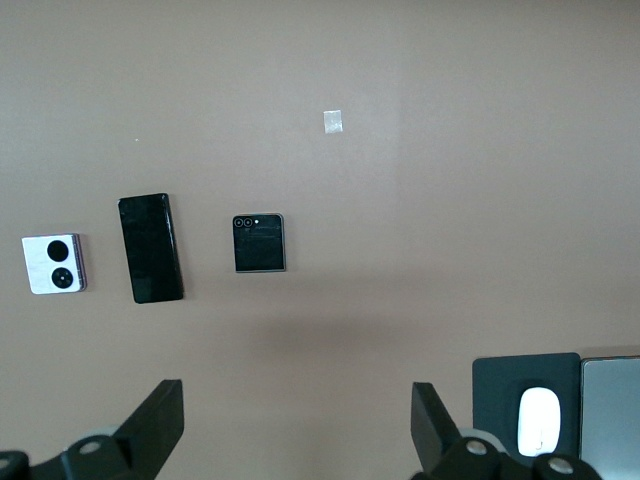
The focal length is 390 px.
Query: Is the breadth of the black flip phone @ (x=145, y=215) smaller than 0.058 m? True or false?
Result: False.
Query: How far is the black flip phone @ (x=145, y=215) from me, looking through this camera? Roughly is fine.
Result: Around 0.56 m.
Query: How much length does the black flip phone @ (x=145, y=215) have? Roughly is fine.
Result: Around 0.16 m.
